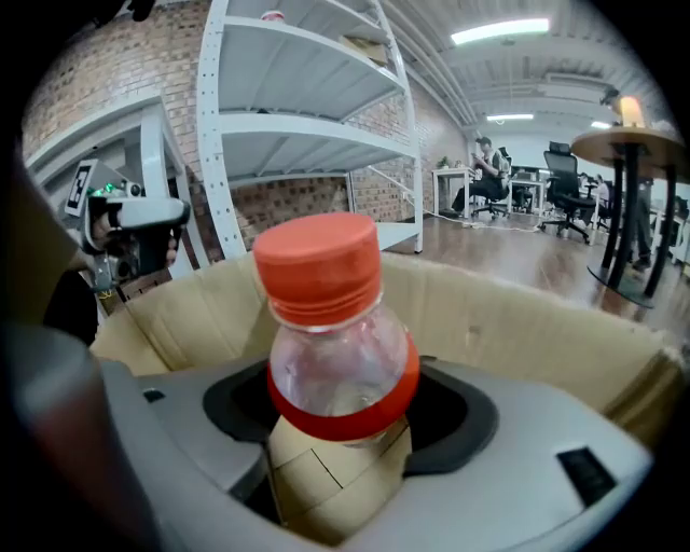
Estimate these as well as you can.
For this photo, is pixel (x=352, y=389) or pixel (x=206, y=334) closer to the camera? pixel (x=352, y=389)
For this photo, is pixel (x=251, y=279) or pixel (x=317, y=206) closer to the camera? pixel (x=251, y=279)
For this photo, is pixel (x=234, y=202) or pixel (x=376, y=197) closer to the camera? pixel (x=234, y=202)
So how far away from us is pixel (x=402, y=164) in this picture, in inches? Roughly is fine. 65 inches
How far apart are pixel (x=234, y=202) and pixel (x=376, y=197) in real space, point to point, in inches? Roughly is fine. 48 inches
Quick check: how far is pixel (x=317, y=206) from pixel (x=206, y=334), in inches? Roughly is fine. 42 inches
